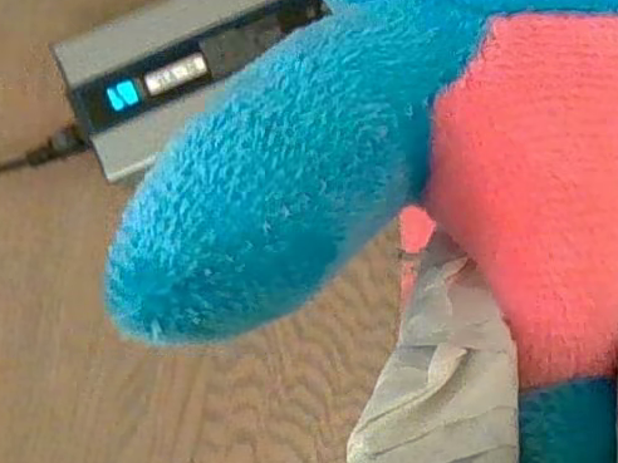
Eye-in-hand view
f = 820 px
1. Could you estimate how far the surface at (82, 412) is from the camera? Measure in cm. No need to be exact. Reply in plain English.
Along the camera's viewing axis, the surface at (82, 412) is 63 cm out.
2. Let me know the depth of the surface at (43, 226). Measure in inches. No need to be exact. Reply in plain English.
Along the camera's viewing axis, the surface at (43, 226) is 25 in out.
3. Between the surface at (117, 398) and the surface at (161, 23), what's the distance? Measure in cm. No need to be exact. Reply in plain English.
The distance of the surface at (117, 398) from the surface at (161, 23) is about 27 cm.
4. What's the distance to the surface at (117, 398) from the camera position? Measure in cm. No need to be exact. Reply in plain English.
In camera coordinates, the surface at (117, 398) has a depth of 62 cm.
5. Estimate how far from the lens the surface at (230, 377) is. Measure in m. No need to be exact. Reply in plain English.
The surface at (230, 377) is at a depth of 0.61 m.
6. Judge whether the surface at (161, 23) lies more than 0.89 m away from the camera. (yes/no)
No.
